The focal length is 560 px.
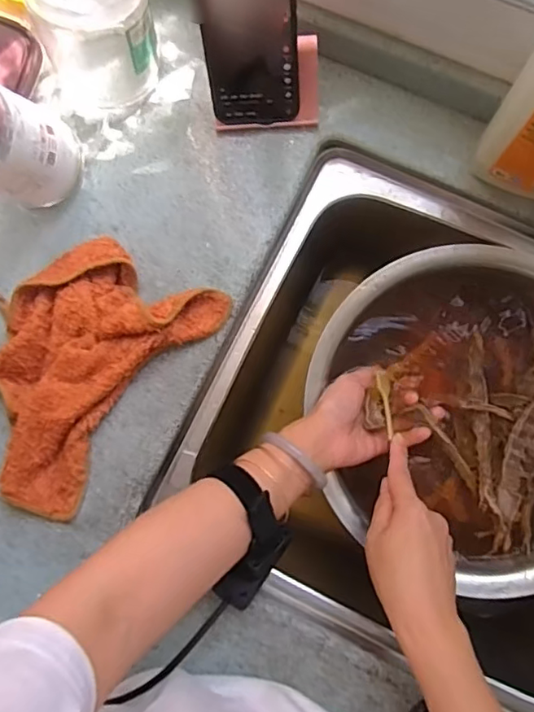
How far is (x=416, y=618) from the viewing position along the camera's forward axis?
393mm

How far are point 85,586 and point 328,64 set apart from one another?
0.467 m

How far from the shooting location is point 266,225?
49.8cm

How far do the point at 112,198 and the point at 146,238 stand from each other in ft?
0.167

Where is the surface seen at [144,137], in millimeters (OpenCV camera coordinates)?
(-117, -209, 521)

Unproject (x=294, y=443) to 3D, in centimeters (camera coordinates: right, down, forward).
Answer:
(2.3, 7.0, 46.6)

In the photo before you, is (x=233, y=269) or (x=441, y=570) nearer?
(x=441, y=570)

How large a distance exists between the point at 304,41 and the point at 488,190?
8.32 inches

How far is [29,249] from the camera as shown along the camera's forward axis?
1.689ft

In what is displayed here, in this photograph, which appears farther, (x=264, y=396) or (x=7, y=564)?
(x=264, y=396)

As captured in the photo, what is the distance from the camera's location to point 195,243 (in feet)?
1.649

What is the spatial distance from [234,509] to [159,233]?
25.1cm

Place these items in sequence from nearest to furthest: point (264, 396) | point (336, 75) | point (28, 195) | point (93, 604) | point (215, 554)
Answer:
point (93, 604) → point (215, 554) → point (28, 195) → point (336, 75) → point (264, 396)

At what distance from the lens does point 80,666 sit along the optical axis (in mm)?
303

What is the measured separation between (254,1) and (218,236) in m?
0.194

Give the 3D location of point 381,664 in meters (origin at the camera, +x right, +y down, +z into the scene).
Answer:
(0.090, 0.238, 0.458)

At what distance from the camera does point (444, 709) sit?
36.4 cm

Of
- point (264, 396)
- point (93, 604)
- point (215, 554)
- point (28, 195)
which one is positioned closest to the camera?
point (93, 604)

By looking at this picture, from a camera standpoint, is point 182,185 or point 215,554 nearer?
point 215,554

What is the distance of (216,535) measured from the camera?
39.6cm

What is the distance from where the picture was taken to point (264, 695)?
0.420 metres

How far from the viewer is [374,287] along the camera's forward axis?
0.521m

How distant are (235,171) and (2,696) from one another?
410 millimetres
